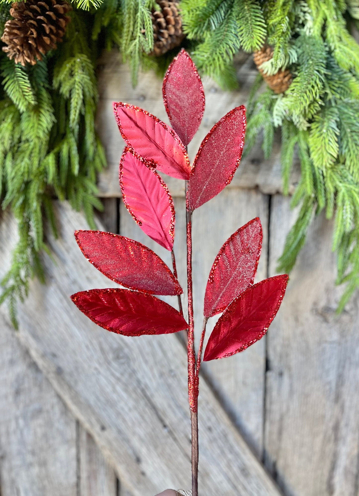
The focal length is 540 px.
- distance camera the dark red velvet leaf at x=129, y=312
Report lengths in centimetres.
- 56.5 centimetres
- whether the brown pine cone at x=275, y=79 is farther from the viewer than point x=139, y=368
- No
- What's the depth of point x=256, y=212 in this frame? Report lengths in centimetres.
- 103.0 centimetres
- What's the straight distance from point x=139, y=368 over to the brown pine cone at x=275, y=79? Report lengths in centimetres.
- 58.3 centimetres
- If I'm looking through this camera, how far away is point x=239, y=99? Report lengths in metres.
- 0.926 metres
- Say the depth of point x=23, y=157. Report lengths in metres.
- 0.872 metres
